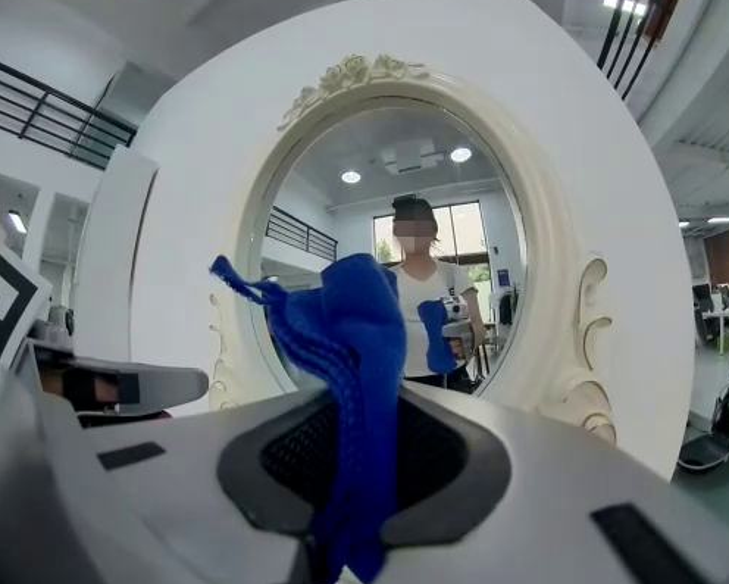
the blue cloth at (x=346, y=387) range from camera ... 8.8 cm
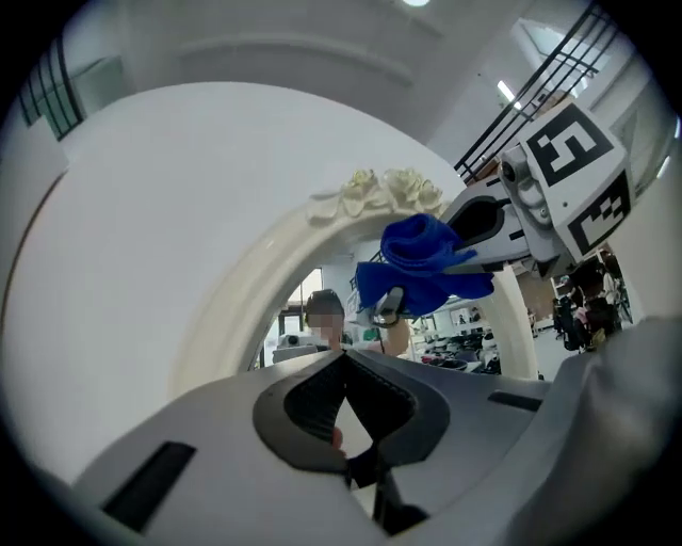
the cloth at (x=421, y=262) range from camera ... 13.1 cm
